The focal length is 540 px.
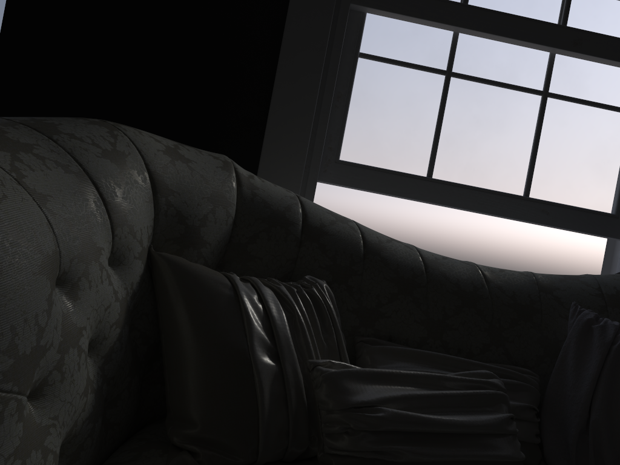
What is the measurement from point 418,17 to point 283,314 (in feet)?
4.97

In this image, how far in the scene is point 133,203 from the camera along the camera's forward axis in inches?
44.6

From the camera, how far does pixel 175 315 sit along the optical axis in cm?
116

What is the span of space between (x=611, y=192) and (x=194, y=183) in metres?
1.86

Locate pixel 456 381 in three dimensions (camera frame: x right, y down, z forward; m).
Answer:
(0.34, 0.32, 1.25)

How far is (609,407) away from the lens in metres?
1.36

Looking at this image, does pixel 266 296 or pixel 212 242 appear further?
pixel 212 242

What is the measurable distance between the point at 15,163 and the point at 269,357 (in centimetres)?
61

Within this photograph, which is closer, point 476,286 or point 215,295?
point 215,295

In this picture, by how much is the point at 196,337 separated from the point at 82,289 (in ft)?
0.96

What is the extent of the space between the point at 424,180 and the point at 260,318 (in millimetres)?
1273

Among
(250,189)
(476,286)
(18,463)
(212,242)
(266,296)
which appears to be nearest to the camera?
(18,463)

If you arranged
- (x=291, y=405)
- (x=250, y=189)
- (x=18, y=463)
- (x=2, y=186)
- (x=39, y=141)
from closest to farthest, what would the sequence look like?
1. (x=18, y=463)
2. (x=2, y=186)
3. (x=39, y=141)
4. (x=291, y=405)
5. (x=250, y=189)

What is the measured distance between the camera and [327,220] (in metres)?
1.64

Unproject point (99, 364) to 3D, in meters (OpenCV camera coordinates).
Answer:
(-0.39, 0.23, 1.00)

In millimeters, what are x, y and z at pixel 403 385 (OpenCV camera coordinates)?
(205, 313, 1179)

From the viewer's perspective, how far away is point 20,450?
0.70 metres

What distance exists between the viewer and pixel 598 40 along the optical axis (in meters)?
2.23

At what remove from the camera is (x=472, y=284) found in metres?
1.67

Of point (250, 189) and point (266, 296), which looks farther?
point (250, 189)

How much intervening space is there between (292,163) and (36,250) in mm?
1437

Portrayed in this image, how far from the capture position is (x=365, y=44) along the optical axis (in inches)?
88.4

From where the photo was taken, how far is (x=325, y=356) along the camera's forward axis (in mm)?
1301
